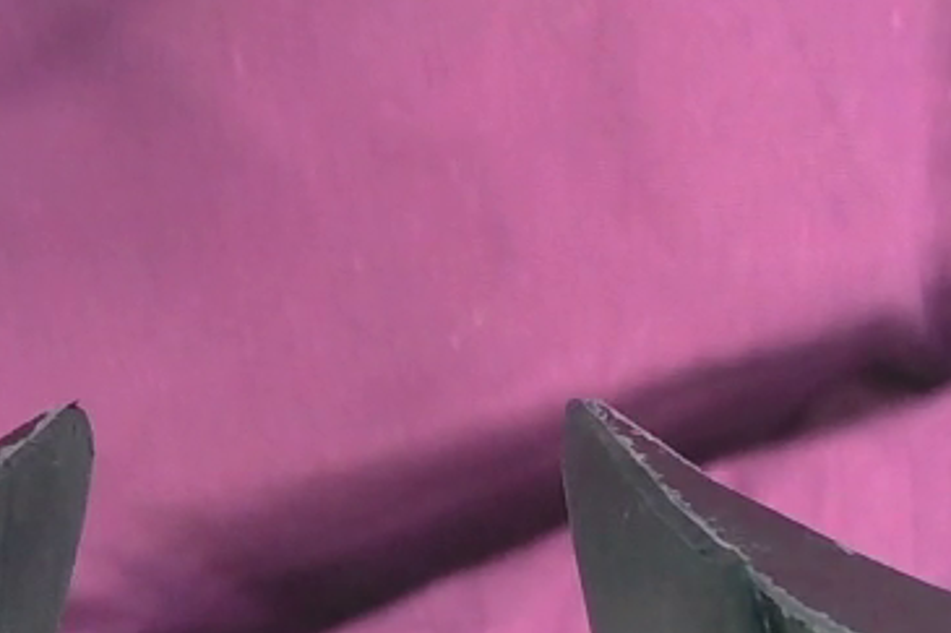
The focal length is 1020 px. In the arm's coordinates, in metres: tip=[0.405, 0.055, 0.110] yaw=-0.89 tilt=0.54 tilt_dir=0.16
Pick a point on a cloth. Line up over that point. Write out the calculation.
Cloth: pixel (728, 87)
Spot straight below the gripper: (224, 211)
Offset right in the image: about 0.130 m
Offset up in the image: about 0.022 m
Image right, in the arm's axes = (cos(yaw), sin(yaw)) = (cos(-0.89), sin(-0.89)) = (0.629, -0.777)
Image up, in the arm's axes = (-sin(yaw), cos(yaw)) = (0.777, 0.629)
Move = offset right * image right + offset up * image up = 0.130 * (0.629, -0.777) + 0.022 * (0.777, 0.629) = (0.099, -0.087) m
New position = tip + move = (0.405, 0.055) + (0.099, -0.087) = (0.504, -0.032) m
Length of the move = sqrt(0.099^2 + (-0.087)^2) = 0.132 m
Lined up before moving (within 0.02 m)? 0.132 >= 0.02, so no
